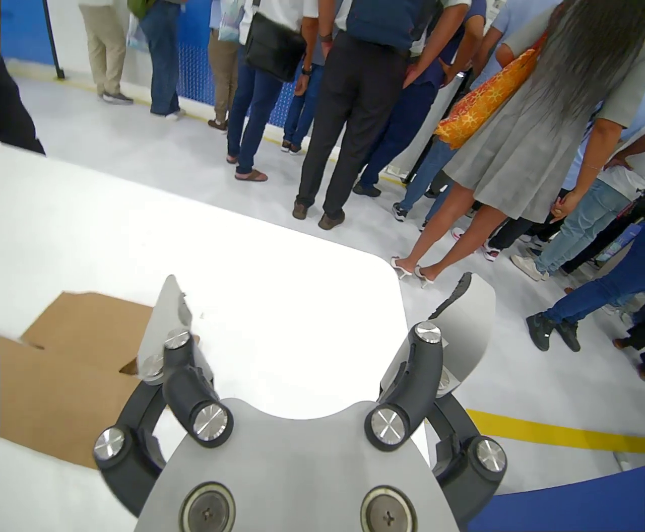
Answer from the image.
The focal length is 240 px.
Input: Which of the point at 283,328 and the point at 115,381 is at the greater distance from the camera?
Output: the point at 283,328
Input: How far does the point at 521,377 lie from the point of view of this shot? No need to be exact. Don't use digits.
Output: one hundred twenty-eight centimetres
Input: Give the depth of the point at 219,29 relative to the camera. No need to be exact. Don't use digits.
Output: one hundred sixty-five centimetres
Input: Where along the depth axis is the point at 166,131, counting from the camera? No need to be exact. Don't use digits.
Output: two hundred ten centimetres
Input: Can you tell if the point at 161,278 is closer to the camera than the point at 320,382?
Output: nope
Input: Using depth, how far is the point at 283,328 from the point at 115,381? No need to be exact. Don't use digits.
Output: nineteen centimetres
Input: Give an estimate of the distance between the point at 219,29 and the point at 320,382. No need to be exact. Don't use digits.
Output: two hundred thirty-five centimetres
